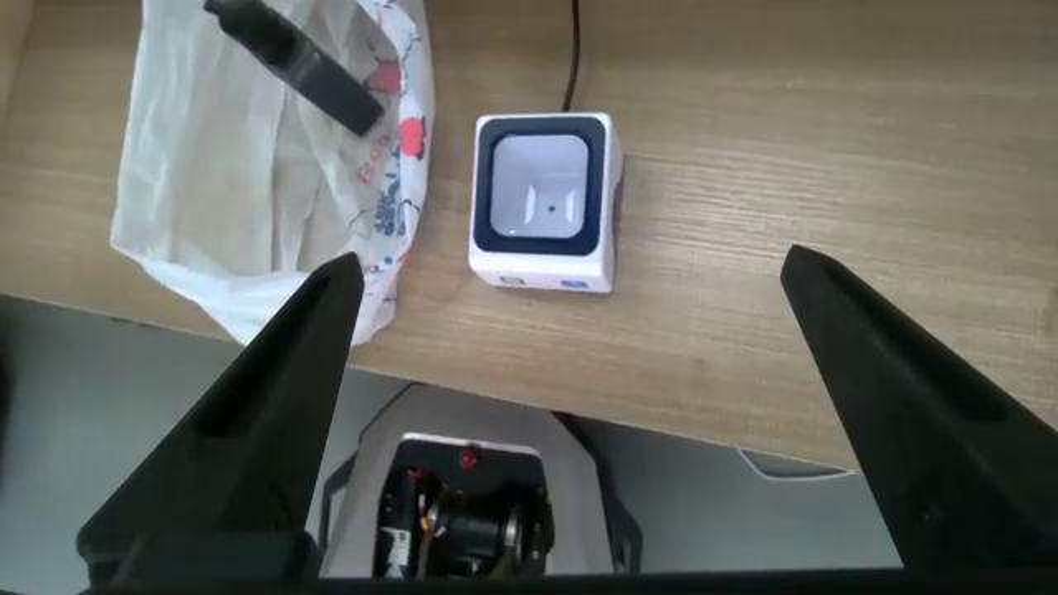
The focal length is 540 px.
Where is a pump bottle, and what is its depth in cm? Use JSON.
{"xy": [298, 58], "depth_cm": 36.9}
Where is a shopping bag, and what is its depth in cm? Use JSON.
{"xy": [248, 182], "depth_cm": 45.8}
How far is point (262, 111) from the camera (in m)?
0.471
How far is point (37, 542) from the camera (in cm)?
133.9
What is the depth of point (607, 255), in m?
0.360
